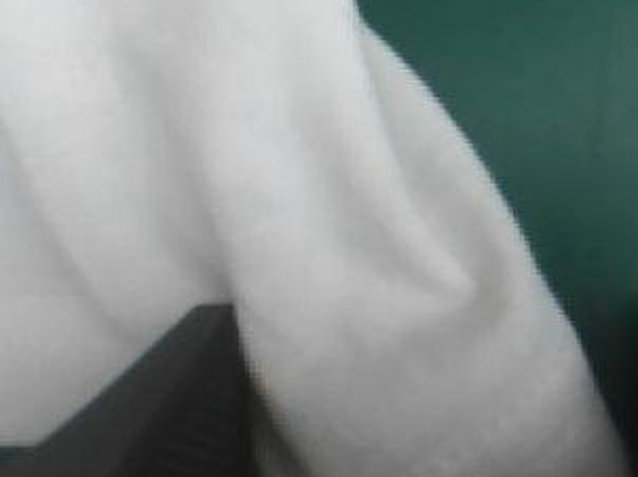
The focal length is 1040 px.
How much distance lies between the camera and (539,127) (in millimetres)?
122

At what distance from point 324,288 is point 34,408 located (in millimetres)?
42

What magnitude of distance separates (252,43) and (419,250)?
1.14 inches

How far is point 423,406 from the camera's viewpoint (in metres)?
0.114

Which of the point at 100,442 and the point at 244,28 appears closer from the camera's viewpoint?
the point at 100,442

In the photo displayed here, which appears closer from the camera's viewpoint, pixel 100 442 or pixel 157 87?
pixel 100 442

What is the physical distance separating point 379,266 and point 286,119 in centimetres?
1.9

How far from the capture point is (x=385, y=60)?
0.120 meters

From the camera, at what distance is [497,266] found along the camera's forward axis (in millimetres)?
113

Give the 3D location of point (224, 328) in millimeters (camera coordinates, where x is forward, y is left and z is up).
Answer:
(115, 10, -9)

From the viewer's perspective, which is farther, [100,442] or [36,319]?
[36,319]

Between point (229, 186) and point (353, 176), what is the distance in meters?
0.014

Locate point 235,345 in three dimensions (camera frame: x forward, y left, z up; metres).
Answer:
(0.115, 0.009, -0.011)

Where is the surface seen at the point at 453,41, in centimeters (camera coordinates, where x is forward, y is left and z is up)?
(12.4, -1.6, 2.4)

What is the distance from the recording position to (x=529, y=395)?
0.369 feet

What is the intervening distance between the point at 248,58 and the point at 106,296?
0.033 m

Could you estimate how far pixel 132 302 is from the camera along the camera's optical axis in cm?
12.7

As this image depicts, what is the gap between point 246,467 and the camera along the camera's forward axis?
124 millimetres

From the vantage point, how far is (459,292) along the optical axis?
0.113 m

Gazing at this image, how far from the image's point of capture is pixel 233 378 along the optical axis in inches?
4.52
